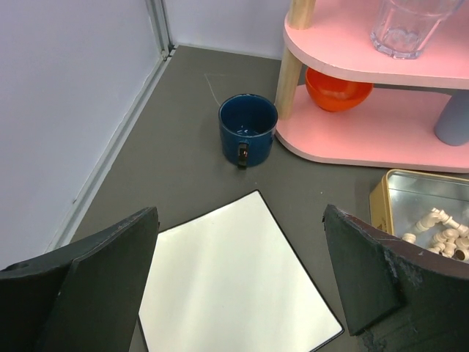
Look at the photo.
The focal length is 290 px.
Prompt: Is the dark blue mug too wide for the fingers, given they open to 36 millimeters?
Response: Yep.

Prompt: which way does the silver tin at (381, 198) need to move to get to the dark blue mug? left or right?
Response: left

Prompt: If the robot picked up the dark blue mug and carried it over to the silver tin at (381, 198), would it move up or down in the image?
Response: down

